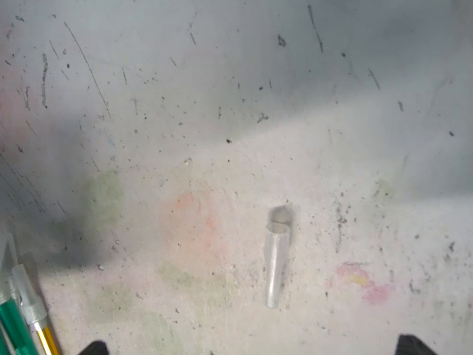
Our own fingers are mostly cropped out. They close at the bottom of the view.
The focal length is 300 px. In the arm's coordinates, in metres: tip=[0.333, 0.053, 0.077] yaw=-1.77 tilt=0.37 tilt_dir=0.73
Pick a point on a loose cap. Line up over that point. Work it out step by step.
Loose cap: pixel (276, 260)
Where the gripper would land: (284, 254)
Gap right in the picture ≈ -0.004 m
Gap up in the picture ≈ -0.004 m
Picture right, in the arm's axes = (cos(yaw), sin(yaw)) = (cos(-1.77), sin(-1.77)) = (-0.198, -0.980)
Picture up, in the arm's axes = (-sin(yaw), cos(yaw)) = (0.980, -0.198)
Move = gap right * picture right + gap up * picture up = -0.004 * (-0.198, -0.980) + (-0.004) * (0.980, -0.198) = (-0.003, 0.005) m
Target = tip + move = (0.333, 0.053) + (-0.003, 0.005) = (0.330, 0.058) m
Distance to move = sqrt((-0.003)^2 + 0.005^2) = 0.006 m
Lined up before the move (within 0.02 m)? 0.006 < 0.02, so yes
